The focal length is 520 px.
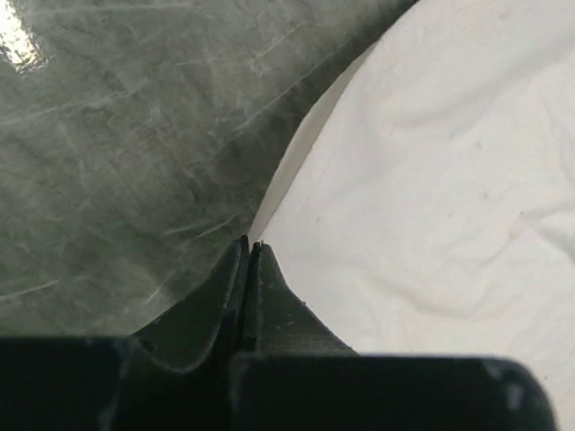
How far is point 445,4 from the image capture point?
28.7 centimetres

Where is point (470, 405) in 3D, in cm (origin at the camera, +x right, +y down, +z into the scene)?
(1.1, 1.2, 3.2)

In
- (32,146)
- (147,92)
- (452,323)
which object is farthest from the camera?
(452,323)

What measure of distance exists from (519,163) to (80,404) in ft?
1.338

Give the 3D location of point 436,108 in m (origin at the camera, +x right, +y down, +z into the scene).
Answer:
(0.092, -0.066, 0.317)

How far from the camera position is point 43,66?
0.188m

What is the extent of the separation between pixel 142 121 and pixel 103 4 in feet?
0.159

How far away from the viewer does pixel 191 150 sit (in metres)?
0.233

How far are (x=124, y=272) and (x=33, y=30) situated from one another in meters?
0.106

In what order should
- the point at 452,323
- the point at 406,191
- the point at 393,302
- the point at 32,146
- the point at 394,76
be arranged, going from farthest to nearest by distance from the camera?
the point at 452,323, the point at 393,302, the point at 406,191, the point at 394,76, the point at 32,146

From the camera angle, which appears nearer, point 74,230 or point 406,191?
point 74,230

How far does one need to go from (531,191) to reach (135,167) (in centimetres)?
32.2

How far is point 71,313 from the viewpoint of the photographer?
0.220 meters

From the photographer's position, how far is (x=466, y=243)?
0.381m

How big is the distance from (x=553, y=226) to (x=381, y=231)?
0.206 m

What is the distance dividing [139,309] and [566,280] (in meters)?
0.416

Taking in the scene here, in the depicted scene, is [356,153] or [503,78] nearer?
[356,153]

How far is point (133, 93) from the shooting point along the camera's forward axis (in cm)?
21.1

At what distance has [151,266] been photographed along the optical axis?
236mm

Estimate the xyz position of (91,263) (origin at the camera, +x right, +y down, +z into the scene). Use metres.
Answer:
(-0.084, 0.020, 0.219)

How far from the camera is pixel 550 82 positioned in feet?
1.242

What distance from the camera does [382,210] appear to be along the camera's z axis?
0.321 meters

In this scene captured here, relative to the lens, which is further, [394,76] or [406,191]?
[406,191]
